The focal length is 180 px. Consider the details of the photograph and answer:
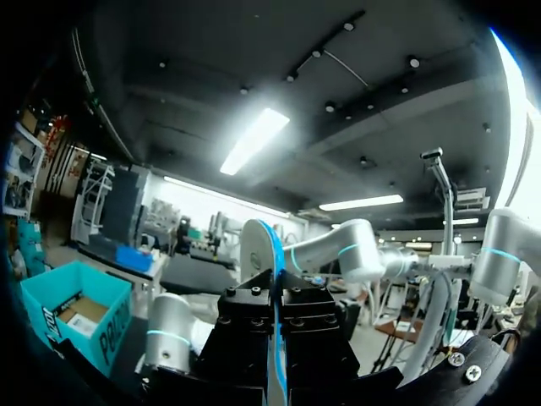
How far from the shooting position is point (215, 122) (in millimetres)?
2538

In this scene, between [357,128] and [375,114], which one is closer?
[375,114]

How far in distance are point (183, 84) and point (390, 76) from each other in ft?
8.381

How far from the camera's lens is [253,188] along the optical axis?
4.680 meters

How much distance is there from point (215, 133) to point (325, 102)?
6.270 feet

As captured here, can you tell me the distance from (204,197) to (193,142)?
1723mm

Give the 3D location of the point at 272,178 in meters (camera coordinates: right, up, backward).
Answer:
(-0.066, 0.688, -4.082)

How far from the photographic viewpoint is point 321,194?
170.73 inches

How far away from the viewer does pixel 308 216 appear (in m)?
4.784

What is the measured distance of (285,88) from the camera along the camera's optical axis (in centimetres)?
178.0

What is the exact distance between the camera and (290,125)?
7.887ft

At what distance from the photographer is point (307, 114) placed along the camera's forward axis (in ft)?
6.998

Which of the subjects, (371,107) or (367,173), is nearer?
(371,107)

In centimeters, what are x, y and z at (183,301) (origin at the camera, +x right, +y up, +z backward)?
(-21.3, -21.7, -33.5)

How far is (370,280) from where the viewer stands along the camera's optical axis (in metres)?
0.435

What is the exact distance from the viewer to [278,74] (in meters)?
1.588

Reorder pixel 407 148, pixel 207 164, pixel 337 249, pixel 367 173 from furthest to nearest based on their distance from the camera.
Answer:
pixel 207 164, pixel 367 173, pixel 407 148, pixel 337 249

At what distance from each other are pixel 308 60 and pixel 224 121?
1645 millimetres

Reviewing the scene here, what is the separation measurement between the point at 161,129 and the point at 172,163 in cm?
135.4

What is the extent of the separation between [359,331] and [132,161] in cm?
654.6

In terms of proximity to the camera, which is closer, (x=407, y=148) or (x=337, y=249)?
(x=337, y=249)

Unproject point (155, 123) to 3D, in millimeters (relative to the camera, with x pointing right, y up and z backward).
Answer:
(-2378, 1659, -2651)

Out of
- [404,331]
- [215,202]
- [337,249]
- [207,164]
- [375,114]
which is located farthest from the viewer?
[215,202]
